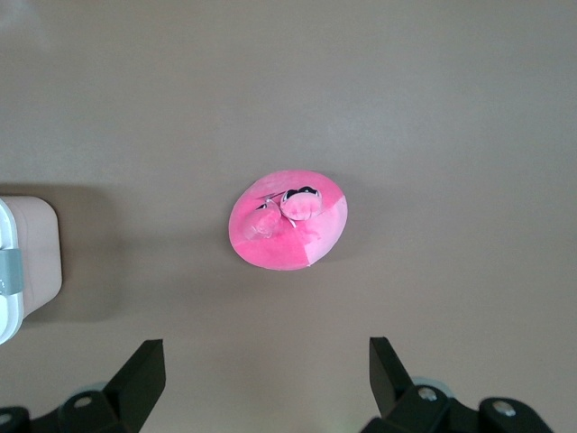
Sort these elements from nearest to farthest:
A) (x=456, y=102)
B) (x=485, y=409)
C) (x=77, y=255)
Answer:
(x=485, y=409) < (x=456, y=102) < (x=77, y=255)

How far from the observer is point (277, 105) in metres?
0.600

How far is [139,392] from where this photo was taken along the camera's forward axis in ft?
0.415

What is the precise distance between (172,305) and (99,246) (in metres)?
0.172

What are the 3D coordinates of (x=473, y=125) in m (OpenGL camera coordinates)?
(0.316, 0.159, -0.598)

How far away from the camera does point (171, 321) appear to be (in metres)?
0.655

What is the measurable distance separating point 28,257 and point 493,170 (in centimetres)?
77.1

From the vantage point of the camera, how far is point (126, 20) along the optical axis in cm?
58.5

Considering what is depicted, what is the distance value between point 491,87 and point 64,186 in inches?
30.33

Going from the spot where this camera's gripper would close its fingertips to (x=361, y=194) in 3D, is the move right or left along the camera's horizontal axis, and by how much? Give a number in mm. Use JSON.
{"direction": "right", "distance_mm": 135}

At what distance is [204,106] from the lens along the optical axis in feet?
1.977

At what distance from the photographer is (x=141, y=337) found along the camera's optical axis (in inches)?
26.00

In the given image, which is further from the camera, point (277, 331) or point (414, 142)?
point (277, 331)

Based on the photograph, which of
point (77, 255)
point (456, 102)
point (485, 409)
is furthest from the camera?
point (77, 255)

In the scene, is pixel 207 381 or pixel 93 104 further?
pixel 207 381

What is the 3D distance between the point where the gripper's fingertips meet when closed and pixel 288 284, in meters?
0.483

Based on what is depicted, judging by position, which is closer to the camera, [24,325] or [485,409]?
[485,409]

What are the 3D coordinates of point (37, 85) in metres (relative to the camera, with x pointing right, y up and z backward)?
(-0.441, 0.231, -0.602)

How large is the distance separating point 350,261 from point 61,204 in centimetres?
53.5

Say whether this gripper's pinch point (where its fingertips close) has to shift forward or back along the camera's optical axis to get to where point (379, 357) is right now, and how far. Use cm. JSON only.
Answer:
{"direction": "back", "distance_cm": 3.1}

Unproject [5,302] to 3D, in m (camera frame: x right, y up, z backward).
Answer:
(-0.406, -0.121, -0.493)

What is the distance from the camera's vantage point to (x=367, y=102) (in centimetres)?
59.7

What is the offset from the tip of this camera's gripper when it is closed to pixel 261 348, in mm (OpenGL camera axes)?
(-43, -188, -496)

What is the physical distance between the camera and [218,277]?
0.642 metres

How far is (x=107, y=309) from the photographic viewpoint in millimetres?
654

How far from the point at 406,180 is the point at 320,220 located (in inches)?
8.56

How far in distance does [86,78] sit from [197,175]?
10.01 inches
